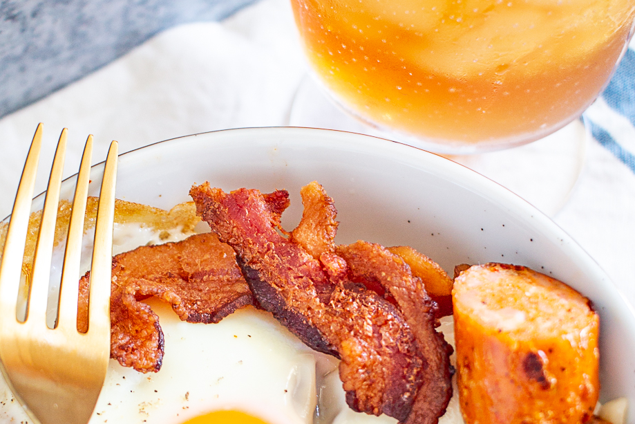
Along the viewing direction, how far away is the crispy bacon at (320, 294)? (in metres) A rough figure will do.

It's roughly 0.31 m from the lens.

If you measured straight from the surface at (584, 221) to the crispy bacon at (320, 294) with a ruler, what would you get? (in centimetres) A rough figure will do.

It comes to 10 cm.

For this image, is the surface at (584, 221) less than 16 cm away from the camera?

No

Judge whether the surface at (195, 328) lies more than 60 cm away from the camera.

No

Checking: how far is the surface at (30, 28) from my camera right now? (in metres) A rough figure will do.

The camera is 0.39 m from the surface at (30, 28).

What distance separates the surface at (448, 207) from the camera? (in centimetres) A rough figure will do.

Somewhere near 32 cm.

